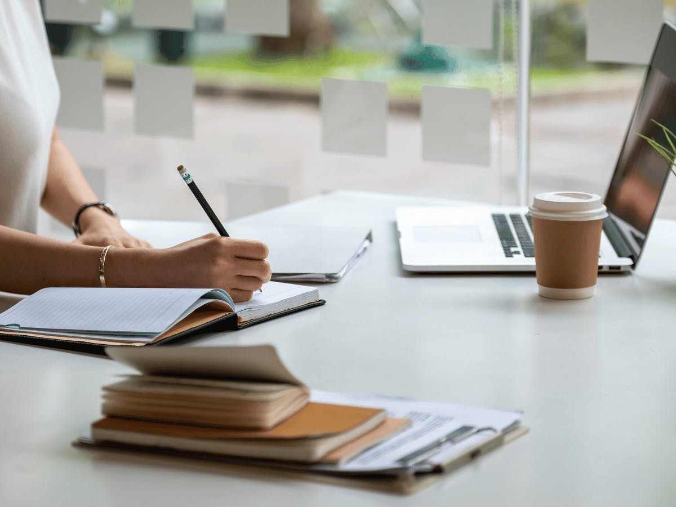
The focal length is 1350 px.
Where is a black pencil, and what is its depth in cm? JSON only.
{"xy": [203, 203], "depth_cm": 145.5}
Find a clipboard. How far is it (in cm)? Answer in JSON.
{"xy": [298, 470], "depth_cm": 106.3}
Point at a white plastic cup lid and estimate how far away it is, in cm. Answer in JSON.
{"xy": [568, 206], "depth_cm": 144.8}
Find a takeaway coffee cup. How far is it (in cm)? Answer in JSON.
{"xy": [567, 243], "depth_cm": 146.0}
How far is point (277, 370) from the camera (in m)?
1.08
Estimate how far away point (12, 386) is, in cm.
123.0
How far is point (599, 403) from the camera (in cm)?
118.4
